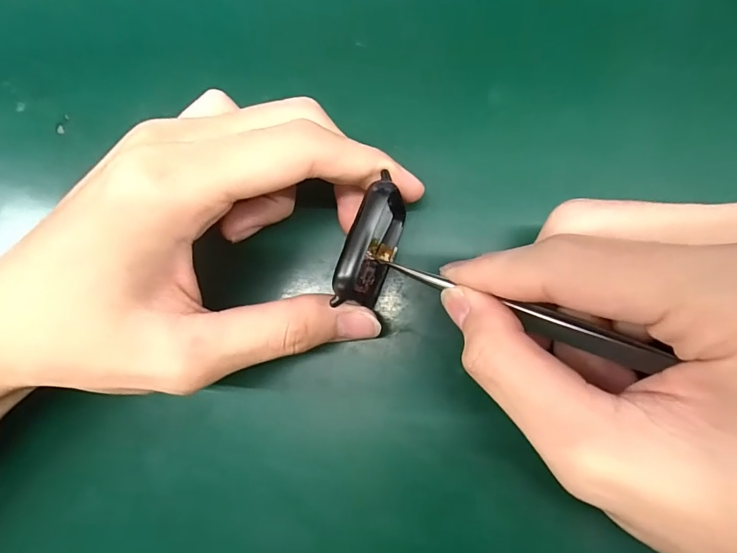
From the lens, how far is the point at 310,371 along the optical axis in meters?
0.18

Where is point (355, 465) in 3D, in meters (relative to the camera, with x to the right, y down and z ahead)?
(-0.005, 0.077, 0.176)

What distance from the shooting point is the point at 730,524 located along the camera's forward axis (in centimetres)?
9.6

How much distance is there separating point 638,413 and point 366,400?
0.10 m

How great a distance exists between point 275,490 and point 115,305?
0.327ft

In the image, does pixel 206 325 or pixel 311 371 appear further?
pixel 311 371

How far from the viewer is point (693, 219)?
10.9 centimetres

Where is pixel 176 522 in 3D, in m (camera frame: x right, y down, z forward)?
(-0.080, 0.103, 0.180)

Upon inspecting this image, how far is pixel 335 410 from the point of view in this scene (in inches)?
6.98

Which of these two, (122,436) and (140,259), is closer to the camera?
(140,259)

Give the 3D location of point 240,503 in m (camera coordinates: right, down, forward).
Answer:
(-0.052, 0.094, 0.178)

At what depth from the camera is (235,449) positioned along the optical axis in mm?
178

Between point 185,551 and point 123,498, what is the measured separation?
0.04 m

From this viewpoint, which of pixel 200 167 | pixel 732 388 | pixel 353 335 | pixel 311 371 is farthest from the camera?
pixel 311 371

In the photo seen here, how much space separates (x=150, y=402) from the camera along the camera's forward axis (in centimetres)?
17.9

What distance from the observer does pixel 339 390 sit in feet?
0.58

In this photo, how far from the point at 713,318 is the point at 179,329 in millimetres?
140

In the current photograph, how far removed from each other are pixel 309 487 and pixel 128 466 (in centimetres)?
7.7

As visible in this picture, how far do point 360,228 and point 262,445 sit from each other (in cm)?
10.2

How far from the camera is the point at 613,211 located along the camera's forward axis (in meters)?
0.12

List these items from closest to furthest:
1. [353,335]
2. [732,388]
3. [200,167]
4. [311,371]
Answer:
[732,388]
[200,167]
[353,335]
[311,371]

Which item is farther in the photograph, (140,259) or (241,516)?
(241,516)

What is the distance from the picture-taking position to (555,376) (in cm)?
11.8
